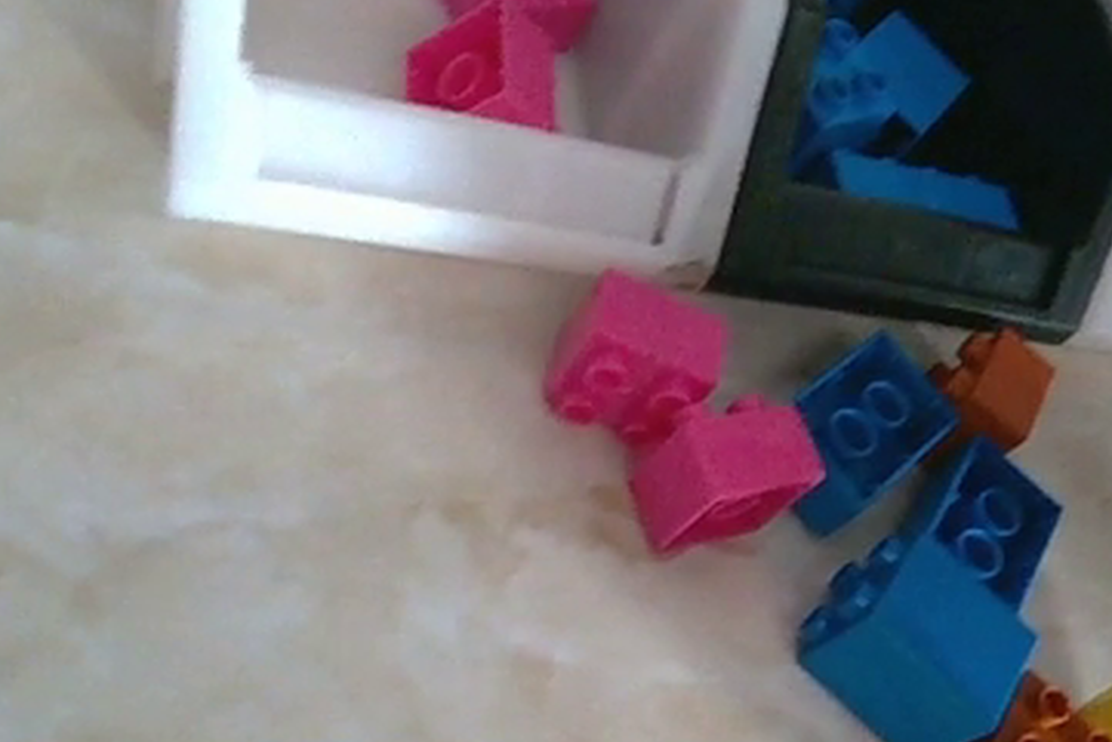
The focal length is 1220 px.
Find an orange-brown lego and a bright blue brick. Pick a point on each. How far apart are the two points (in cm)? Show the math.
Orange-brown lego: pixel (999, 380), depth ~ 32.1 cm
Bright blue brick: pixel (876, 417), depth ~ 30.7 cm
Difference in the image plane ~ 3.7 cm
Depth difference = 32.1 - 30.7 = 1.4 cm
Straight-line distance = sqrt(difference in the image plane**2 + depth difference**2) = sqrt(3.7**2 + 1.4**2) = 4.0 cm
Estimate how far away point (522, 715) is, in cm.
25.3
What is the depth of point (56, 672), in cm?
21.5
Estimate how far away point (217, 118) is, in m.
0.228
